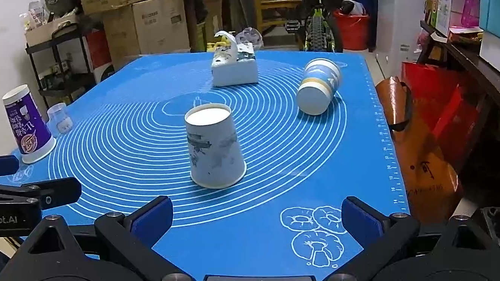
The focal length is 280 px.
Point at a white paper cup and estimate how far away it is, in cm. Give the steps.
Pixel: (215, 151)
Edge pixels: (211, 103), (220, 188)
Span in the image = √((220 − 211)² + (188 − 103)²) = 85 px
Actual span ≈ 9.5 cm
Distance = focal length × actual span / span in the image = 280 × 9.5 / 85 = 31.3 cm
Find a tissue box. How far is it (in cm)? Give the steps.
Pixel: (229, 70)
Edge pixels: (211, 67), (256, 62)
Span in the image = √((256 − 211)² + (67 − 62)²) = 45 px
Actual span ≈ 8.7 cm
Distance = focal length × actual span / span in the image = 280 × 8.7 / 45 = 54.1 cm
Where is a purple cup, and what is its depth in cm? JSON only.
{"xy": [35, 141], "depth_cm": 35.9}
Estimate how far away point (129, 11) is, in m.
1.054
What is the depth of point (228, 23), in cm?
198.7
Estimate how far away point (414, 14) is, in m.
1.238
